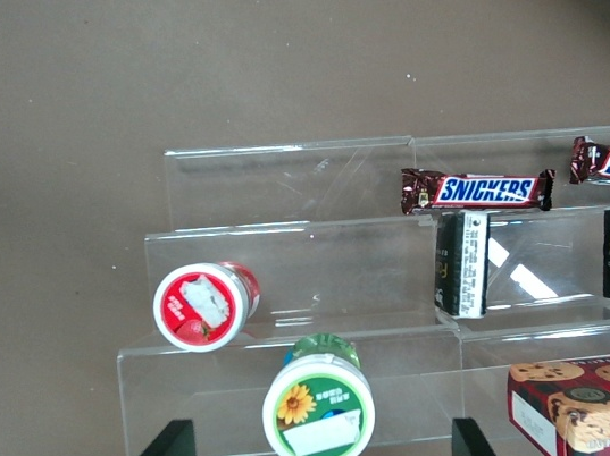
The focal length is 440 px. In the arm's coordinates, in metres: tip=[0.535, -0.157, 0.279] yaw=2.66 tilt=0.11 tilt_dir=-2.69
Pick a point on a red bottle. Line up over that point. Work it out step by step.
Red bottle: at (203, 306)
Where the gripper would land: (325, 378)
Offset right in the picture ≈ -0.074 m
Offset up in the picture ≈ 0.030 m
Picture right, in the arm's axes = (cos(yaw), sin(yaw)) = (cos(2.66), sin(2.66)) = (-0.886, 0.463)
Picture up, in the arm's axes = (-sin(yaw), cos(yaw)) = (-0.463, -0.886)
Move = offset right · picture right + offset up · picture up = -0.074 · (-0.886, 0.463) + 0.030 · (-0.463, -0.886) = (0.052, -0.061) m
Goal = tip + move = (0.535, -0.157) + (0.052, -0.061) = (0.587, -0.218) m
Distance to move = √(0.052² + (-0.061)²) = 0.080 m
Lined up before the move (within 0.02 m)? 0.080 ≥ 0.02, so no
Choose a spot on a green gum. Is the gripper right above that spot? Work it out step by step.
Green gum: at (319, 408)
Where the gripper would land: (325, 378)
Offset right in the picture ≈ -0.004 m
Offset up in the picture ≈ -0.014 m
Picture right, in the arm's axes = (cos(yaw), sin(yaw)) = (cos(2.66), sin(2.66)) = (-0.886, 0.463)
Picture up, in the arm's axes = (-sin(yaw), cos(yaw)) = (-0.463, -0.886)
Move = offset right · picture right + offset up · picture up = -0.004 · (-0.886, 0.463) + (-0.014) · (-0.463, -0.886) = (0.010, 0.011) m
Goal = tip + move = (0.535, -0.157) + (0.010, 0.011) = (0.545, -0.146) m
Distance to move = √(0.010² + 0.011²) = 0.015 m
Lined up (within 0.02 m)? 0.015 < 0.02, so yes
